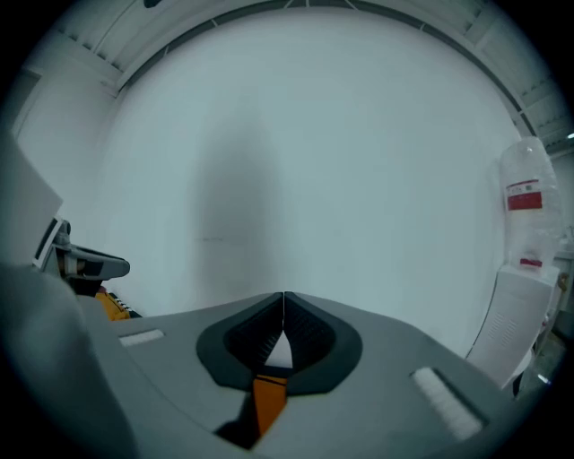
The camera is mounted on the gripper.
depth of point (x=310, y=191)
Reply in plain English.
The distance from the camera to point (x=310, y=191) is 0.277 meters.
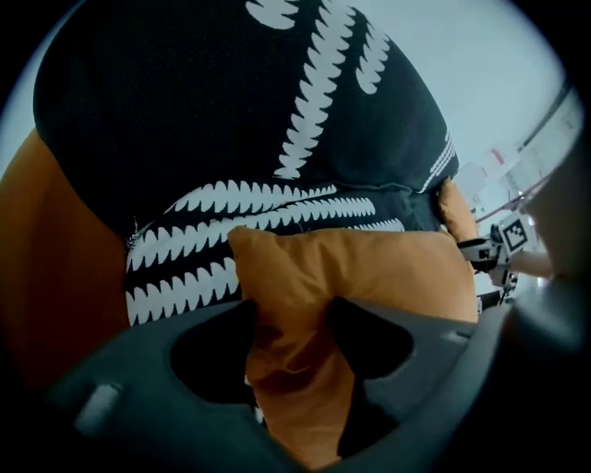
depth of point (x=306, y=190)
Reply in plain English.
The distance from the camera to point (x=306, y=190) is 0.235 meters.
